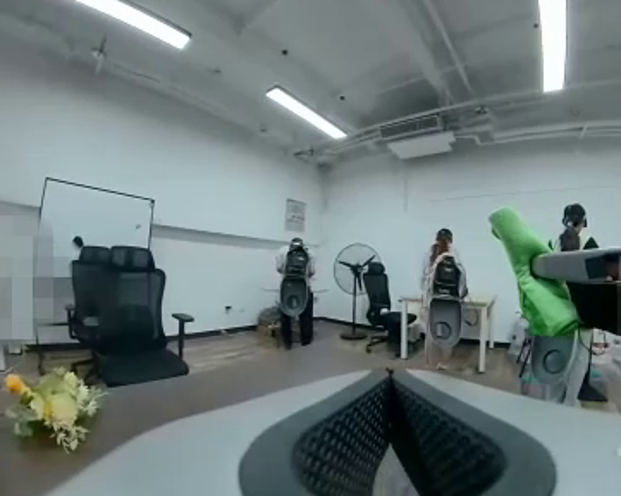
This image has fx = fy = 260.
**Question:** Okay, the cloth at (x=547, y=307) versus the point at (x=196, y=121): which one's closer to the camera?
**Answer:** cloth at (x=547, y=307)

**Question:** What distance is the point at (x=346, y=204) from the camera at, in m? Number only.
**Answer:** 4.71

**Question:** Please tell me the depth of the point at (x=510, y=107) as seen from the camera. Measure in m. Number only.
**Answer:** 2.37

